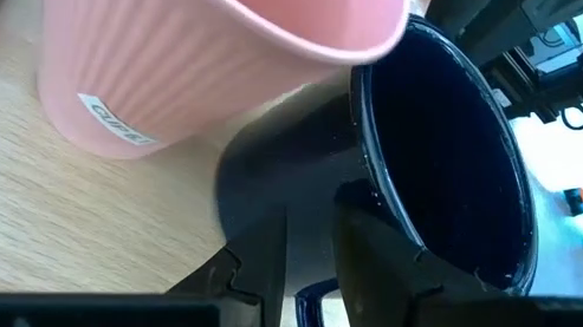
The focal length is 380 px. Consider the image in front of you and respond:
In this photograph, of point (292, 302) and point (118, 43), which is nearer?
point (118, 43)

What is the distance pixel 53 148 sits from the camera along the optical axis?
0.414 feet

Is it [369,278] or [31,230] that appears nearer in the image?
[369,278]

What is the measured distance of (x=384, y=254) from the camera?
2.80 inches

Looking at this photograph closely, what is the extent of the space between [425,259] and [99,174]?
0.373 ft

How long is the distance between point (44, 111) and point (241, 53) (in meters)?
0.099

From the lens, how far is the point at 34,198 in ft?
0.389

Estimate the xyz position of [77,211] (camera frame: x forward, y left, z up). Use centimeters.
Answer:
(12.6, 7.3, -1.7)

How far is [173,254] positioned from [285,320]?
0.196ft

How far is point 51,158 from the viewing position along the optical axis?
0.410ft

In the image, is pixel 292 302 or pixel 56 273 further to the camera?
pixel 292 302

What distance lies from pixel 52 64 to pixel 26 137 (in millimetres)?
34

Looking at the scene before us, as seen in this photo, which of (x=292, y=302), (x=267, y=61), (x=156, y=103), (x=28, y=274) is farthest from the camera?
(x=292, y=302)

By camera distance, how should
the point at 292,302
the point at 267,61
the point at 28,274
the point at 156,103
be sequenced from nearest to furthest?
the point at 267,61 < the point at 156,103 < the point at 28,274 < the point at 292,302

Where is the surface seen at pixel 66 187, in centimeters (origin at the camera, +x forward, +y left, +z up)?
(12.6, 7.7, -0.8)

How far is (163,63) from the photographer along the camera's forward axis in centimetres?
7.4

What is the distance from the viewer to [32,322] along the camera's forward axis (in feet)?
0.112

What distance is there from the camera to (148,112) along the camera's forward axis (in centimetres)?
9.6

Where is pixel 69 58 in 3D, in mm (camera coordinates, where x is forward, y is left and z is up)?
(92, 56, 27)

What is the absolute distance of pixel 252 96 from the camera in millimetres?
83

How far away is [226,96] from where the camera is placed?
8.3 cm
